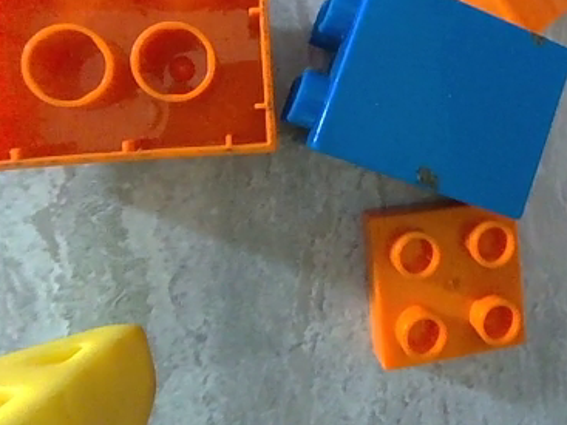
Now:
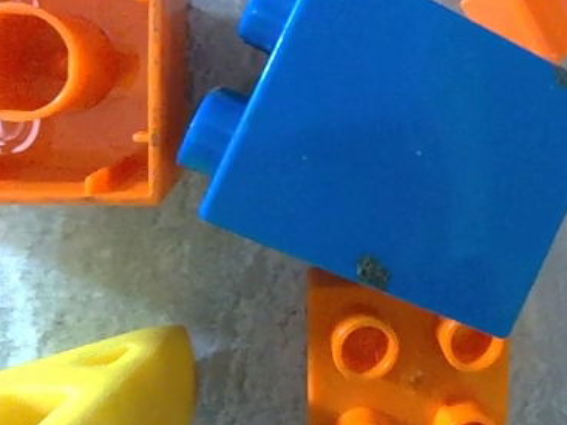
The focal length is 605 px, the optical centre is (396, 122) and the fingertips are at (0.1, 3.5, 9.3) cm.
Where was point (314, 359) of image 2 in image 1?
[379, 268]
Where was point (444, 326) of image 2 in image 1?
[471, 236]
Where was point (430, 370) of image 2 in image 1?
[464, 272]
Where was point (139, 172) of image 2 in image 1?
[259, 130]
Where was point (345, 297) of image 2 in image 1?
[396, 223]
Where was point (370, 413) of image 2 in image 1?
[423, 307]
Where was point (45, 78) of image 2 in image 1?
[187, 74]
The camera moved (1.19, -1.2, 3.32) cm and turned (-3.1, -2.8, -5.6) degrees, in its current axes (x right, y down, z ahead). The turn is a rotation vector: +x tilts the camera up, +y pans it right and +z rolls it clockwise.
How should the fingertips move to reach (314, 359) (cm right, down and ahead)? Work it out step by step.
Same point in image 1: (379, 268)
Lens distortion: small
Without the rotation = (379, 268) rotated by (3.1, 2.8, 5.6) degrees = (396, 233)
Shift in y = 233 - 359 = -126 px
Pixels from centre = 233 - 122 = 111 px
Depth = (focal length · move down - pixels from centre · move ahead) / shift = (605 · (-1.2) - 111 · 3.32) / (-126) = (-726 - 368.52) / (-126) = -1094.52 / (-126) = 8.7 cm
Right of the camera = (x - centre x) · depth / focal length = (314 - 396) · 8.7 / 605 = -1.2 cm
Down from the camera = (y - centre y) · depth / focal length = (359 - 122) · 8.7 / 605 = 3.4 cm
Offset = (right, down, depth) - fingertips = (-1.2, 3.4, 8.7) - (0.1, 3.5, 9.3) = (-1.3, -0.1, -0.6) cm
Would closing now pinch that exact spot? yes
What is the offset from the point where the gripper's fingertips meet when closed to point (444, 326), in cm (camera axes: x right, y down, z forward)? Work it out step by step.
Same point in image 1: (471, 236)
Lens distortion: small
Without the rotation = (471, 236) rotated by (3.1, 2.8, 5.6) degrees = (490, 211)
Shift in y = 211 - 326 = -115 px
Pixels from centre = 211 - 122 = 89 px
Depth = (focal length · move down - pixels from centre · move ahead) / shift = (605 · (-1.2) - 89 · 3.32) / (-115) = (-726 - 295.48) / (-115) = -1021.48 / (-115) = 8.9 cm
Right of the camera = (x - centre x) · depth / focal length = (444 - 396) · 8.9 / 605 = 0.7 cm
Down from the camera = (y - centre y) · depth / focal length = (326 - 122) · 8.9 / 605 = 3.0 cm
Offset = (right, down, depth) - fingertips = (0.7, 3.0, 8.9) - (0.1, 3.5, 9.3) = (0.6, -0.5, -0.4) cm
Would closing now pinch that exact spot? yes
